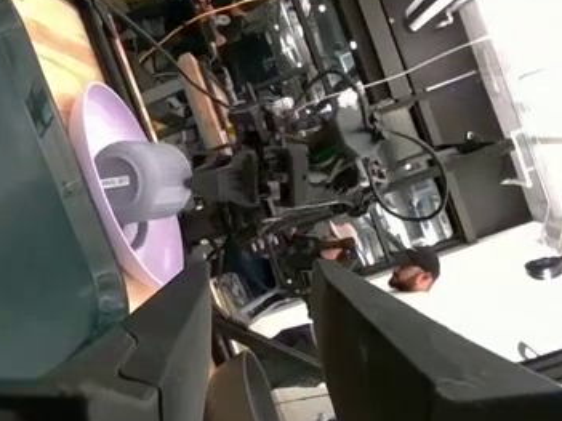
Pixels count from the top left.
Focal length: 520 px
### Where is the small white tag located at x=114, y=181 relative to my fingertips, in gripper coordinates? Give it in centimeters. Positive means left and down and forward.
(12, 11, 40)

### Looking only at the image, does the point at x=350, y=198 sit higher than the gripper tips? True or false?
True.

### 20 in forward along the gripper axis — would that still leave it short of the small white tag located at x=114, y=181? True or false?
False.

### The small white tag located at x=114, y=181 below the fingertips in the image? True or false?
False.

